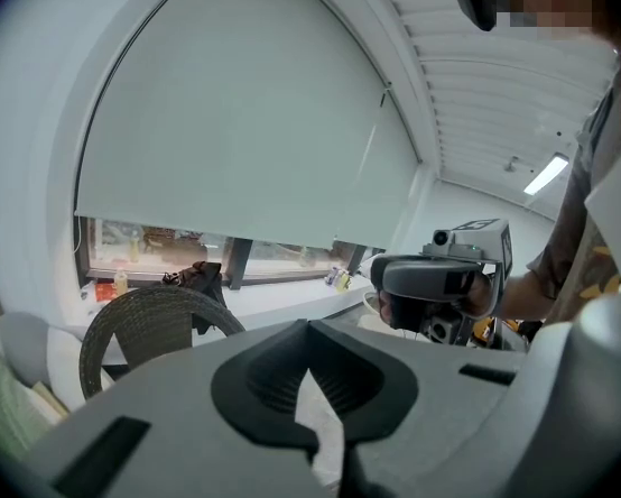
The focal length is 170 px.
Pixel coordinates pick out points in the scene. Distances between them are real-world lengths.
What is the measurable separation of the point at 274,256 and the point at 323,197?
0.668m

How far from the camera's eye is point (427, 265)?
0.378 ft

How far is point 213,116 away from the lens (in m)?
0.574

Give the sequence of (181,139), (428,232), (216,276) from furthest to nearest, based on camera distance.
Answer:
(428,232)
(216,276)
(181,139)

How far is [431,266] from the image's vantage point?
114mm

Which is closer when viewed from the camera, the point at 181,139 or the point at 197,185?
the point at 181,139

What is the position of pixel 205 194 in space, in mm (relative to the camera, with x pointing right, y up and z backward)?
(-504, 258, -712)

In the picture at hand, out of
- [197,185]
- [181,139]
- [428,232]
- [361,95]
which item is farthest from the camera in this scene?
[428,232]

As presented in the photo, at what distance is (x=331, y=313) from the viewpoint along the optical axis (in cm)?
175.4

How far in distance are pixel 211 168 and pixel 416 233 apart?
12.413 feet

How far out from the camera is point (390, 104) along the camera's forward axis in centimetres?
135.3

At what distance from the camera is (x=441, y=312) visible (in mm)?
154

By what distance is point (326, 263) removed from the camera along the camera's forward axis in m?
2.206

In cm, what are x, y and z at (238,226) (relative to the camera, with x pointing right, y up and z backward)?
(-40.3, 12.6, -89.3)

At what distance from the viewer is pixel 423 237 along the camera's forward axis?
327.6 centimetres

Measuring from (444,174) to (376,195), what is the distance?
107.00 inches

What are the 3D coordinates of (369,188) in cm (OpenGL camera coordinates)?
(61.8, 62.6, -165.4)

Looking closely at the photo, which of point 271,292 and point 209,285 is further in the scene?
point 271,292

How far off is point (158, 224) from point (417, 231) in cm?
395.3

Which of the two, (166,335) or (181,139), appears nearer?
(166,335)

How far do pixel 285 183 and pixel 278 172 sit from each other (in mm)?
84

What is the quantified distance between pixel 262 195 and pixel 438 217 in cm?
379.1

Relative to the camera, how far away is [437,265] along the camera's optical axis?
0.377 feet
